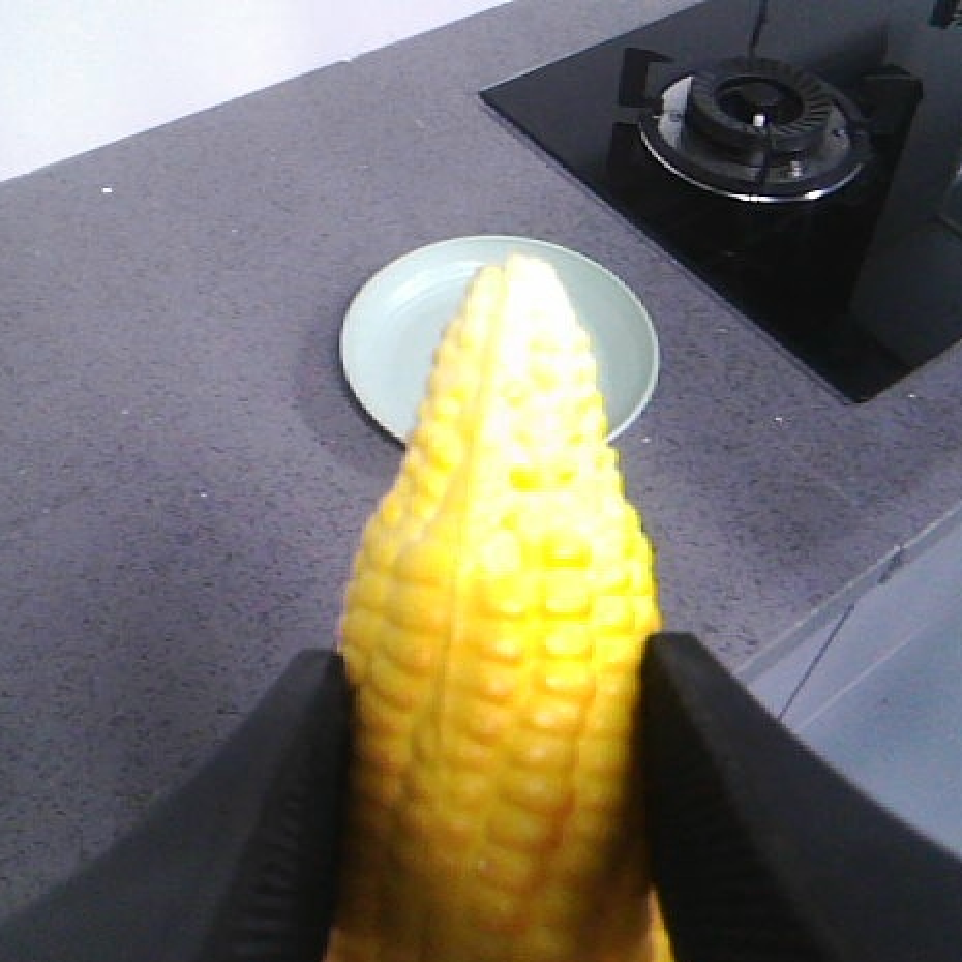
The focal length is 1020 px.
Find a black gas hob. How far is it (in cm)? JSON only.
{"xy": [874, 170], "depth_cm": 79.8}
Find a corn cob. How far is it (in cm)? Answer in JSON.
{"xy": [501, 615], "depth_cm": 10.0}
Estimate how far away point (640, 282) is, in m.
0.711
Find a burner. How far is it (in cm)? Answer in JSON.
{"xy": [749, 129], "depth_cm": 77.1}
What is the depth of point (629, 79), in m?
0.823
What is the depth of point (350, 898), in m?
0.108
